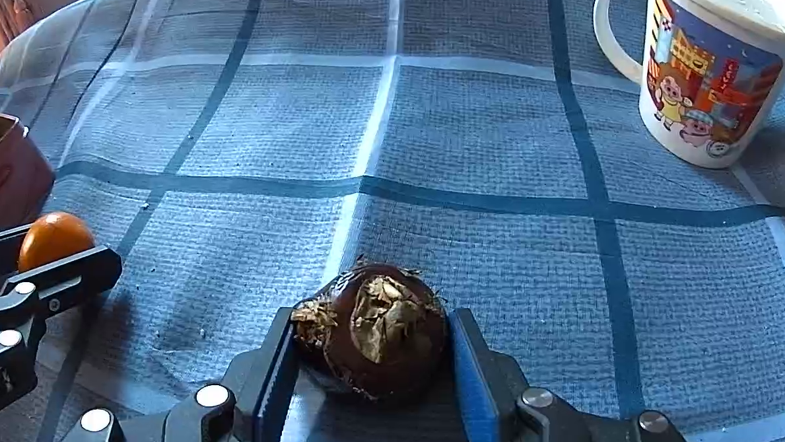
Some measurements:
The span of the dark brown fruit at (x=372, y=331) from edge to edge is 38 mm.
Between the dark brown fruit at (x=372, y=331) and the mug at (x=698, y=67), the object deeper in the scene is the mug.
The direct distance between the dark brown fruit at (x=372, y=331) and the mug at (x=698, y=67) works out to 177 mm.
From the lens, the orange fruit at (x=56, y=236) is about 129 mm away.
